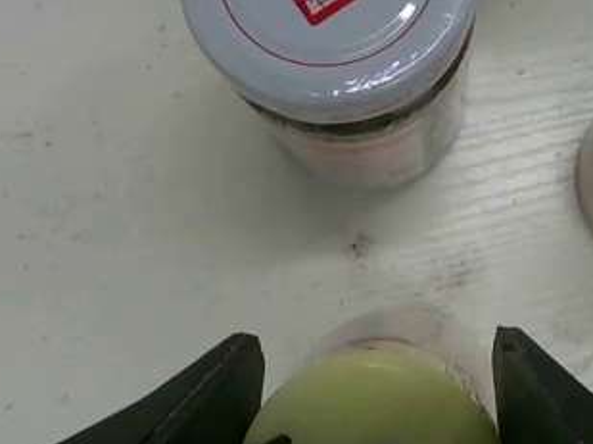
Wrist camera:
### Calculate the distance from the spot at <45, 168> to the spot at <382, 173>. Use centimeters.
11.5

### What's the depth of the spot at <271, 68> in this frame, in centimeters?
15.1

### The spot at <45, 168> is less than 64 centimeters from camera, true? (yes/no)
yes

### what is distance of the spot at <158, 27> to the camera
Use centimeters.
25.9

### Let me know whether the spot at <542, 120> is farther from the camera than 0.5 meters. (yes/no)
no

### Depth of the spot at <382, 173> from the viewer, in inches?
8.4

